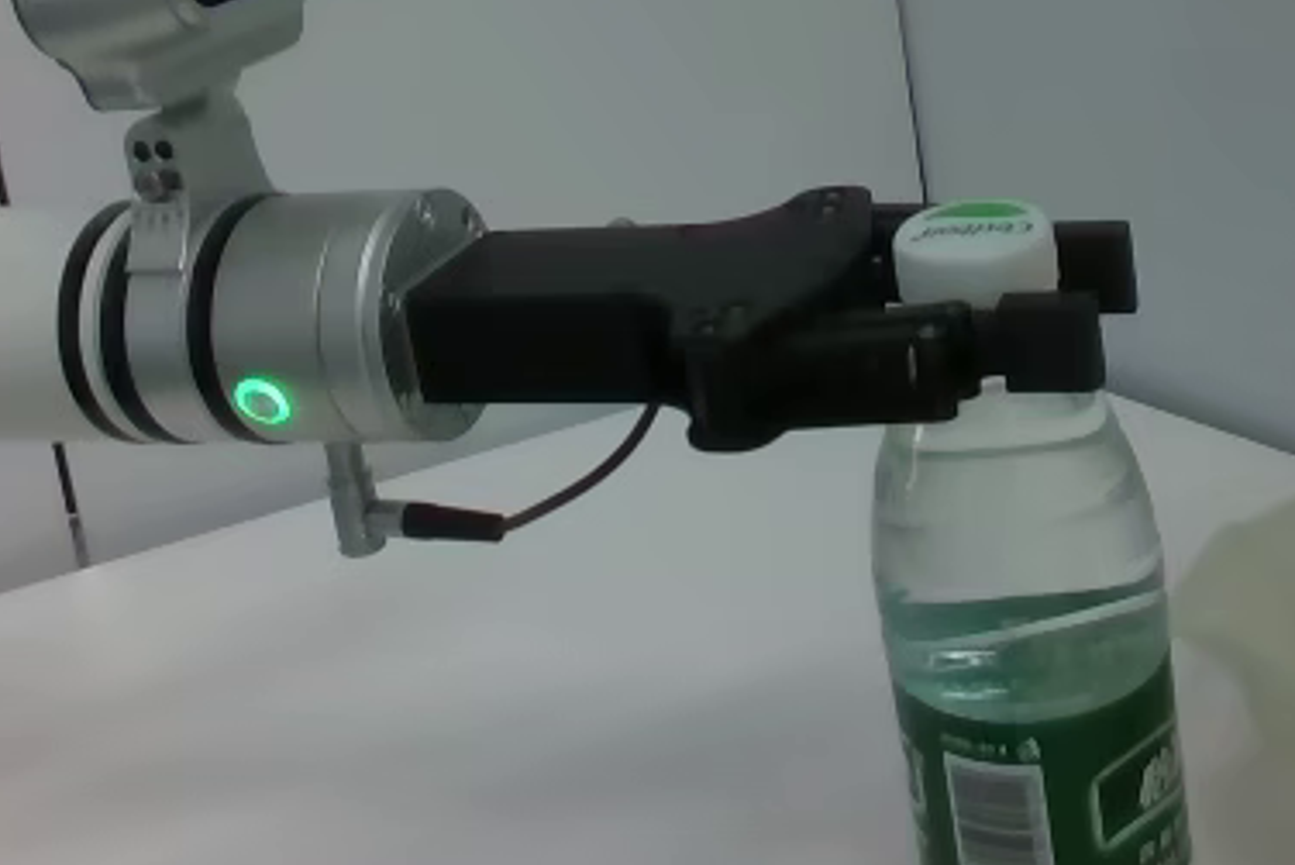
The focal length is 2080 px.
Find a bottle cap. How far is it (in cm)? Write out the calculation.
Pixel: (976, 246)
Edges: (893, 253), (1055, 253)
Size in pixels = 1055 - 893 = 162 px
Physical size ~ 3.3 cm
Distance = focal length * physical size / size in pixels = 2080 * 3.3 / 162 = 42.4 cm
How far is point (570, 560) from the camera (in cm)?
77.1
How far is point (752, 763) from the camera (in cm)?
59.4
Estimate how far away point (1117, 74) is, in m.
0.834
